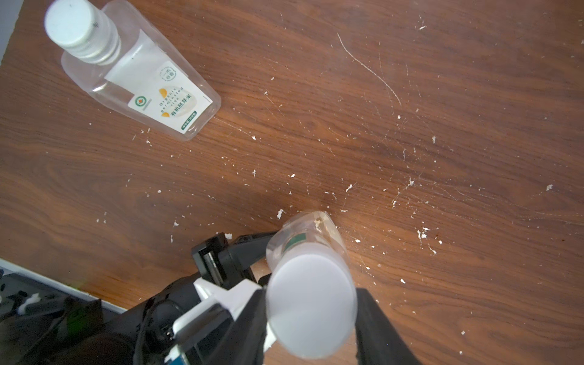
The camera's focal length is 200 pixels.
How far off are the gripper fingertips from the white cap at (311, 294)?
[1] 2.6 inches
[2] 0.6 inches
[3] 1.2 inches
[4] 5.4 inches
[2] 0.6 inches

